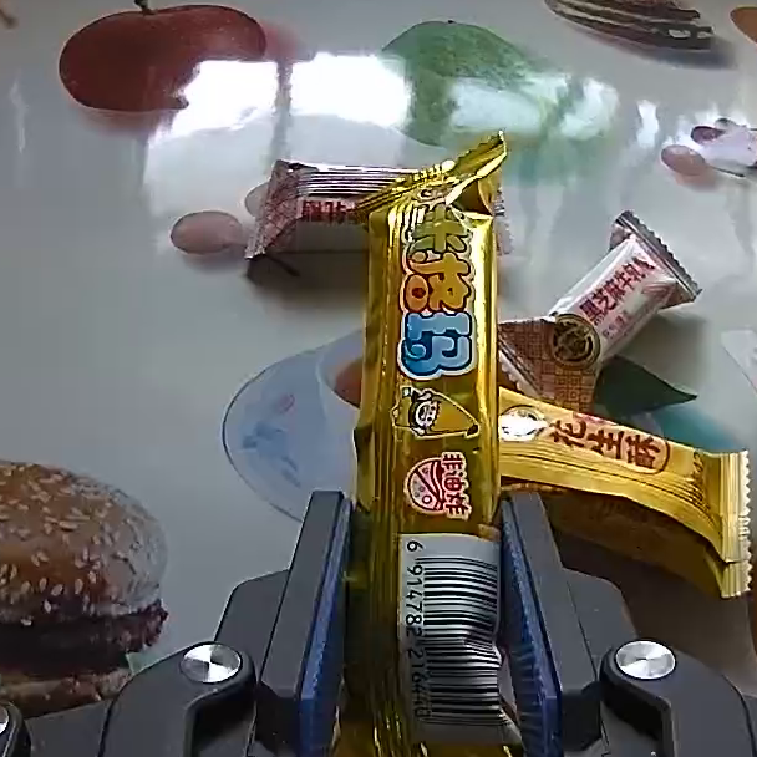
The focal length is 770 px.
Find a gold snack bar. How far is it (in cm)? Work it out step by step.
Pixel: (640, 494)
Edge pixels: (608, 545), (639, 431)
Apparent span = √((639 - 608)² + (545 - 431)²) = 118 px
Actual span ≈ 2.6 cm
Depth = focal length × actual span / apparent span = 770 × 2.6 / 118 = 17.0 cm
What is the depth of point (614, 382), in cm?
20.2
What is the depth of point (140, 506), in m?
0.162
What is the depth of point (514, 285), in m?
0.220
